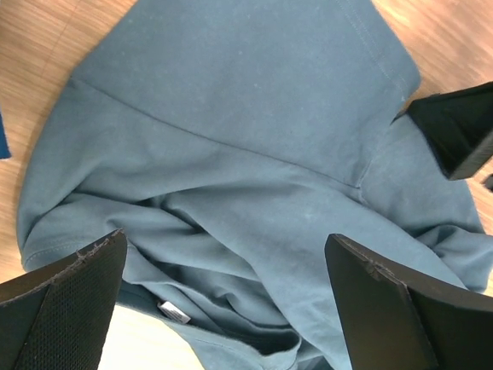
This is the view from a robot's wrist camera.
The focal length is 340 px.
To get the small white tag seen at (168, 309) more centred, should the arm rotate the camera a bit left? yes
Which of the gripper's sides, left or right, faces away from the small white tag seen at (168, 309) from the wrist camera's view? right
